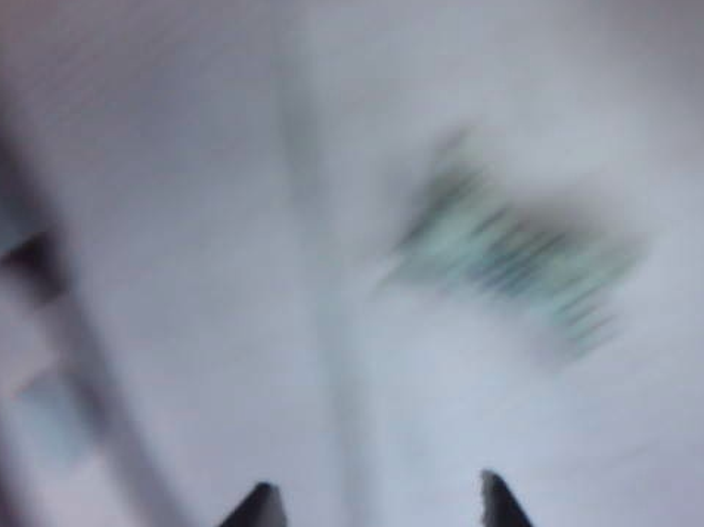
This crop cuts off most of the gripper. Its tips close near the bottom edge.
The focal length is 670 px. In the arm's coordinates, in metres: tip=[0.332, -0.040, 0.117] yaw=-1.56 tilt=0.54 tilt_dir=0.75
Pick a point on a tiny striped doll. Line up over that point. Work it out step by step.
Tiny striped doll: pixel (512, 262)
Spot straight below the gripper: (539, 345)
Offset right in the image ≈ -0.008 m
Offset up in the image ≈ 0.022 m
Image right, in the arm's axes = (cos(yaw), sin(yaw)) = (cos(-1.56), sin(-1.56)) = (0.011, -1.000)
Image up, in the arm's axes = (-sin(yaw), cos(yaw)) = (1.000, 0.011)
Move = offset right × image right + offset up × image up = -0.008 × (0.011, -1.000) + 0.022 × (1.000, 0.011) = (0.022, 0.008) m
New position = tip + move = (0.332, -0.040) + (0.022, 0.008) = (0.354, -0.032) m
Length of the move = √(0.022² + 0.008²) = 0.023 m
Lined up before the move (within 0.02 m)? 0.023 ≥ 0.02, so no
